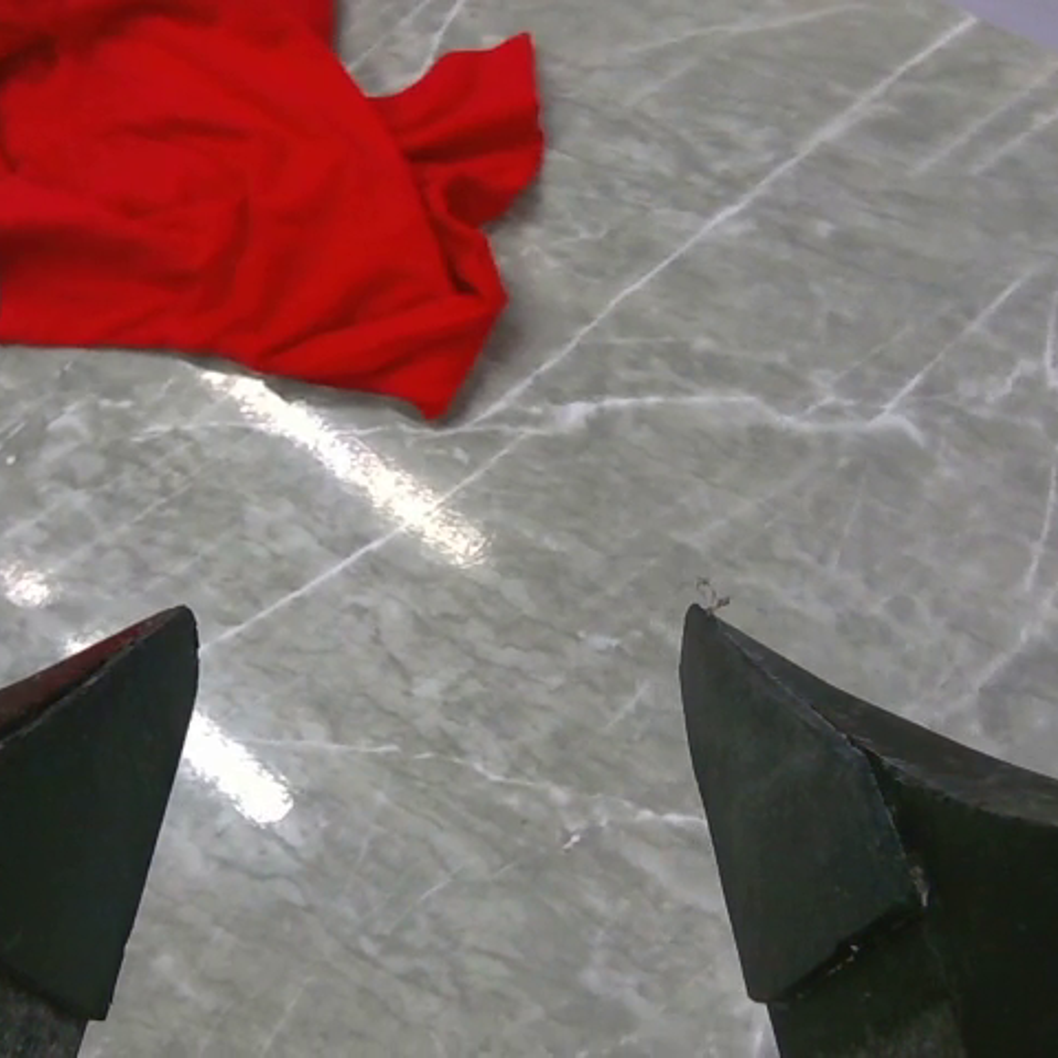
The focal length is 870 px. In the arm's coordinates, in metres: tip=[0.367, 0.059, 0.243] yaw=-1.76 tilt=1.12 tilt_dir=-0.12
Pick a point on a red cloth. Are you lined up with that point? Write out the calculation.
Red cloth: at (175, 175)
Spot straight below the gripper: (535, 694)
Error right in the image: about -0.165 m
Error up in the image: about 0.243 m
Image right, in the arm's axes = (cos(yaw), sin(yaw)) = (cos(-1.76), sin(-1.76)) = (-0.188, -0.982)
Image up, in the arm's axes = (-sin(yaw), cos(yaw)) = (0.982, -0.188)
Move = error right * image right + error up * image up = -0.165 * (-0.188, -0.982) + 0.243 * (0.982, -0.188) = (0.270, 0.116) m
New position = tip + move = (0.367, 0.059) + (0.270, 0.116) = (0.637, 0.175) m
Length of the move = sqrt(0.270^2 + 0.116^2) = 0.294 m
Lined up (within 0.02 m)? 0.294 >= 0.02, so no
